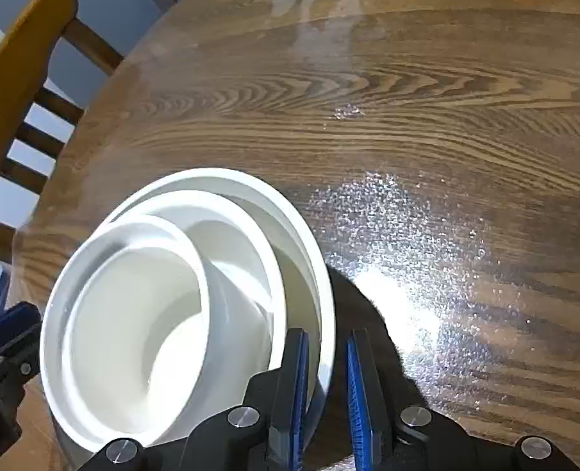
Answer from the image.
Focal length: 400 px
the surface at (186, 127) vs the surface at (316, 118) nearer - The surface at (316, 118)
closest to lens, the surface at (420, 4) or the surface at (524, 352) - The surface at (524, 352)
estimated depth of the surface at (38, 289) - 11 inches
the surface at (462, 226) or the surface at (337, 66) in front - The surface at (462, 226)
the surface at (462, 226) to the surface at (316, 118) straight line - 4 inches
Distance (the surface at (420, 4), the surface at (337, 66)) - 3 inches
